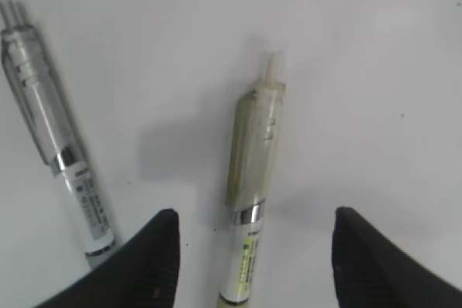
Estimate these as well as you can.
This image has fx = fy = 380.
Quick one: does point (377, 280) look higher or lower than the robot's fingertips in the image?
lower

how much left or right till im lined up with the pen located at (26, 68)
left by 8.0cm

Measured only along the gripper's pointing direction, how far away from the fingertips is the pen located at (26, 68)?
about 3.2cm

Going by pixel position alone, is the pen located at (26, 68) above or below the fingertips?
above

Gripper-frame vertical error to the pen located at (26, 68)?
up by 4.7cm

